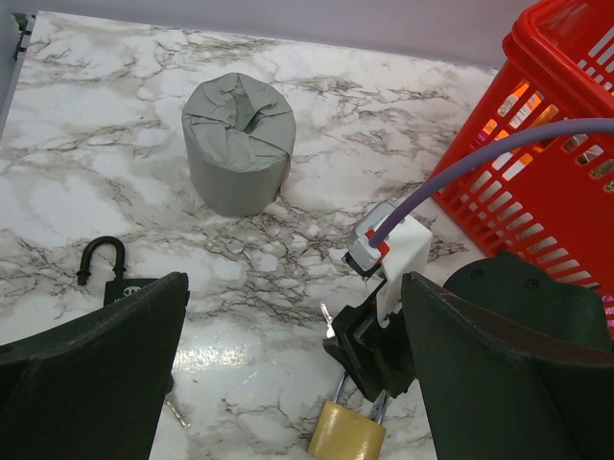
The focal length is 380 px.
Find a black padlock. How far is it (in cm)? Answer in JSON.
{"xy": [120, 287], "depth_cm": 35.4}
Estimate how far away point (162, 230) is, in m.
0.409
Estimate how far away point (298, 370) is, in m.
0.383
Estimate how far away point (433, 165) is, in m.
0.521
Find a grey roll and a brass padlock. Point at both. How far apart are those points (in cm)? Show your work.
Grey roll: pixel (237, 120), depth: about 34.3 cm
Brass padlock: pixel (346, 435), depth: about 35.2 cm
Offset across the image: about 31.1 cm
Depth offset = 35.2 - 34.3 = 0.9 cm
Total distance = sqrt(offset across the image^2 + depth offset^2) = sqrt(31.1^2 + 0.9^2) = 31.1 cm
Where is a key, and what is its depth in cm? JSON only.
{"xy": [322, 307], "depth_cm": 41.2}
